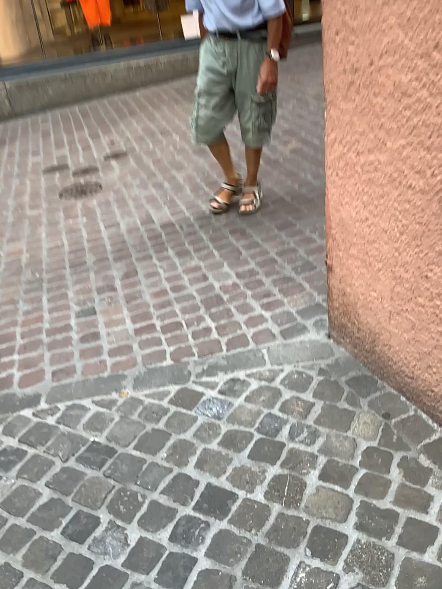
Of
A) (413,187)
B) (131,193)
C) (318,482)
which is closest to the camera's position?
(413,187)

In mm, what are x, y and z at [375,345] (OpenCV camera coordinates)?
(489, 161, 1934)

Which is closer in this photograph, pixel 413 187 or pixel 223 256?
pixel 413 187

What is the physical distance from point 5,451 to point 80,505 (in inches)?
15.5

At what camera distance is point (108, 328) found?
8.36 feet

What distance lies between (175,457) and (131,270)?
4.54 ft

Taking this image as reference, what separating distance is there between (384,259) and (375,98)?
44 cm

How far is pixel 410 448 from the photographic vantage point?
5.63ft

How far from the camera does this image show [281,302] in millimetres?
2488

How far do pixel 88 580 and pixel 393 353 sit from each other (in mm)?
1065

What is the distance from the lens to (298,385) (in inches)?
79.4

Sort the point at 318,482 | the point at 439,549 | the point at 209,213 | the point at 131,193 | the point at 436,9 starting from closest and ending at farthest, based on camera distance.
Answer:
the point at 436,9 → the point at 439,549 → the point at 318,482 → the point at 209,213 → the point at 131,193

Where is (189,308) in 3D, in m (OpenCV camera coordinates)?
(-0.13, 0.06, 2.59)

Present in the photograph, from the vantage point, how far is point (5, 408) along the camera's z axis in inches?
85.3

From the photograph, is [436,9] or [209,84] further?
[209,84]

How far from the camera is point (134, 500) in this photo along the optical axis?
1.71 meters

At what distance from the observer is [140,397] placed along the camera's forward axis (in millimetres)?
2099

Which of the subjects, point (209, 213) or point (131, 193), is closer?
point (209, 213)

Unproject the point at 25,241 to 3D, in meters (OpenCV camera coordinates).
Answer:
(-1.18, -0.32, 3.70)

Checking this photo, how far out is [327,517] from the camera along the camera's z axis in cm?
156

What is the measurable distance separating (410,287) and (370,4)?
73 cm

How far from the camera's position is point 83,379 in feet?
7.37

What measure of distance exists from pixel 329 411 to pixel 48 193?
3.38 meters
